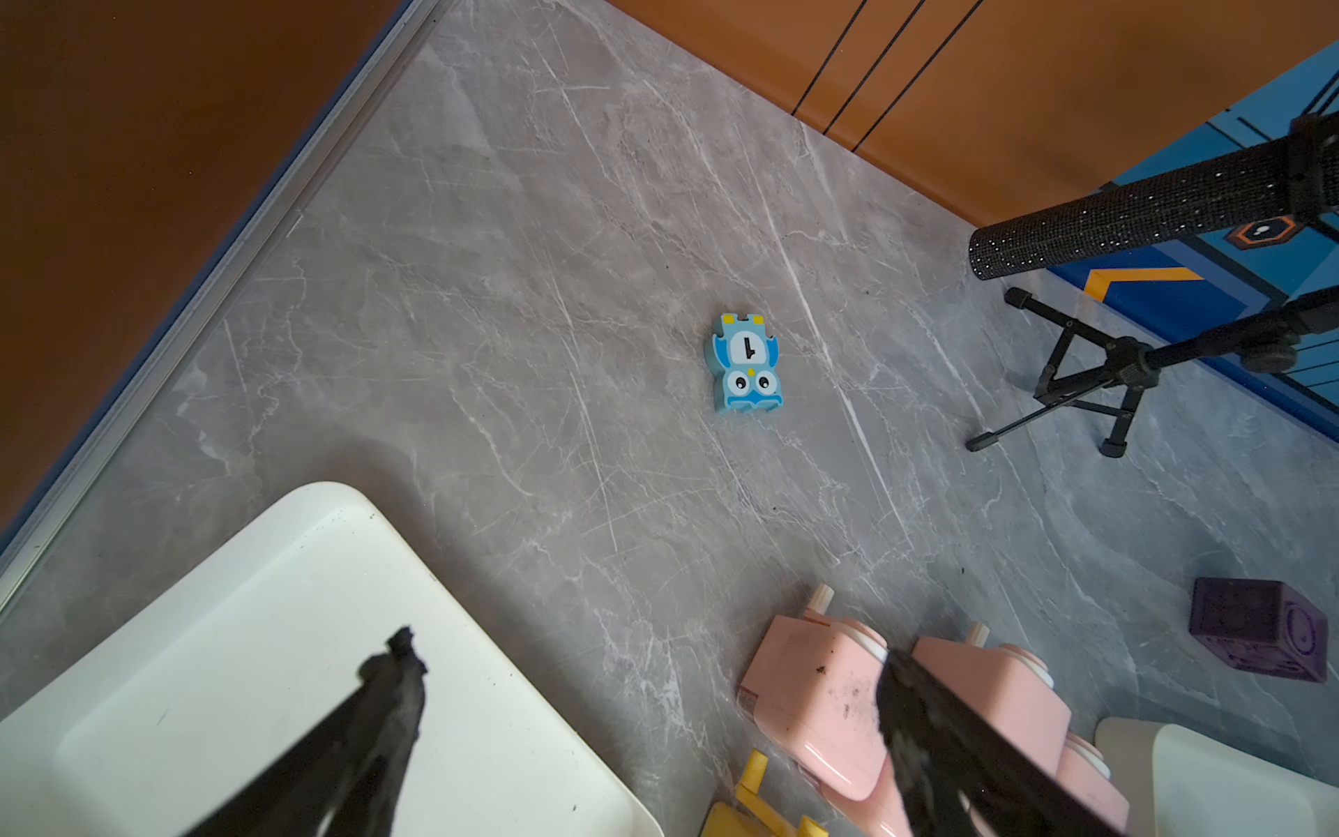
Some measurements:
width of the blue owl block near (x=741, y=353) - 0.05 m.
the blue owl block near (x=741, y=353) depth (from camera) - 0.35 m.
